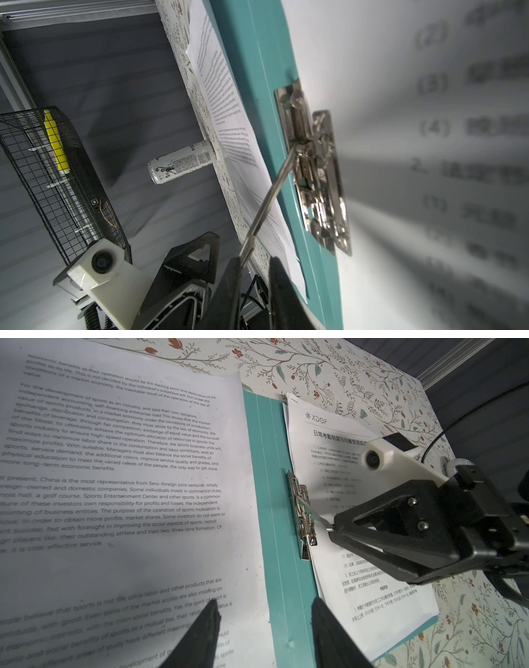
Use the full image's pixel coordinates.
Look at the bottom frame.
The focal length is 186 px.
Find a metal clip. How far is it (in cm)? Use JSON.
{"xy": [303, 514], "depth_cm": 21.1}
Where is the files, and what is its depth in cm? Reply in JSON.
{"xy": [114, 537], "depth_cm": 13.6}
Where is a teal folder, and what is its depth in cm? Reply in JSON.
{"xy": [275, 509], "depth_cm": 20.5}
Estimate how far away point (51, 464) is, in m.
0.132
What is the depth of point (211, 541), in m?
0.164
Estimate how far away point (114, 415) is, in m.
0.162
